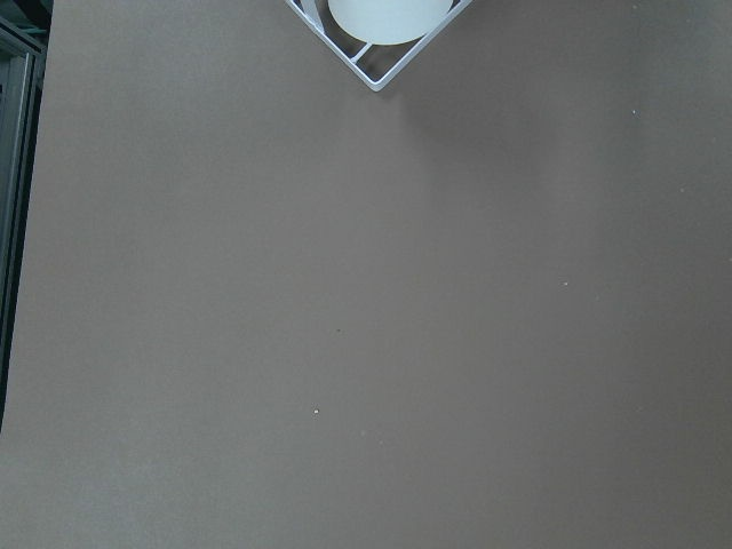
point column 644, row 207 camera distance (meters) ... 0.360
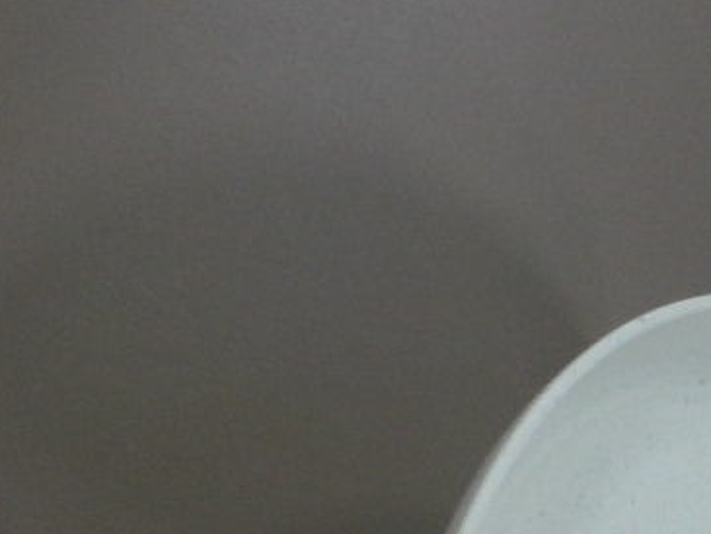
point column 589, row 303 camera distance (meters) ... 0.325
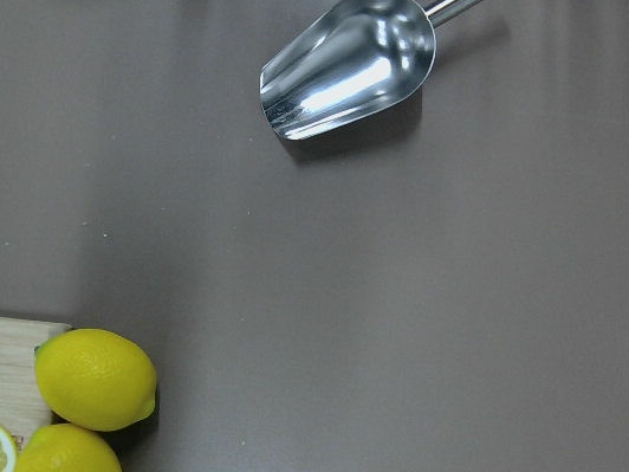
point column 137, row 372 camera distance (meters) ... 0.387
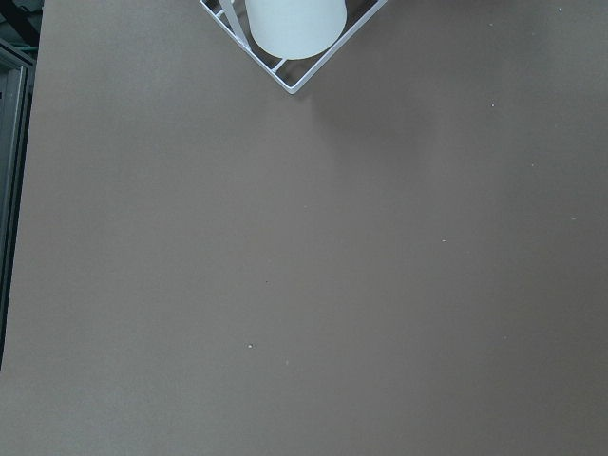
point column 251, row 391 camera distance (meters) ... 0.388
